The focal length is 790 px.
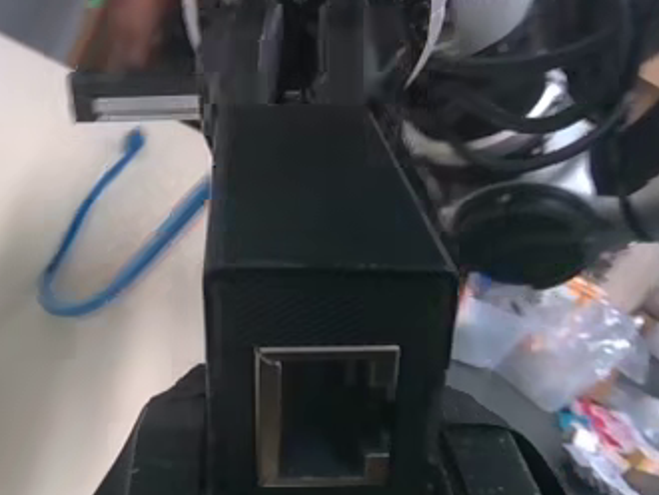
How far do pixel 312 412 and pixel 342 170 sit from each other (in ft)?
0.096

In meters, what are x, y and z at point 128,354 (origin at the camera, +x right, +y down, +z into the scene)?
(-0.083, 0.044, 0.317)

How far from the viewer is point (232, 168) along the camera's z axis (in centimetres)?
8.5

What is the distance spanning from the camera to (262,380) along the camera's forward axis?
2.63 inches

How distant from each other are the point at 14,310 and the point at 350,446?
0.265 m

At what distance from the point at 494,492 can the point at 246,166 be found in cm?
4.2

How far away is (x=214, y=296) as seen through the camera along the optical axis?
66 millimetres

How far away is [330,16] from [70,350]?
20.0cm

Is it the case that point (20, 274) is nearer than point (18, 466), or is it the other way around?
point (18, 466)

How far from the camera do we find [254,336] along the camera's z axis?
66 mm

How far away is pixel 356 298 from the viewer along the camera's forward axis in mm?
66

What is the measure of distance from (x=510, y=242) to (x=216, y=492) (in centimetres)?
29.9

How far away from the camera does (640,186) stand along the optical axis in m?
0.342

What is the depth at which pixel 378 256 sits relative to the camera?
0.068 meters

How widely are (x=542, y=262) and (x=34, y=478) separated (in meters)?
0.230

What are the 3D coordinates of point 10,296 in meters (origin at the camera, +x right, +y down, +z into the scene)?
(-0.129, 0.019, 0.308)

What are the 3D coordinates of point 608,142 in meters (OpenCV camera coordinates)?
(0.115, -0.043, 0.351)

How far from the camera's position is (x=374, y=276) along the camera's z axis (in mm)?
66

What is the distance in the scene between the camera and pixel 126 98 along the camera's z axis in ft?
0.708
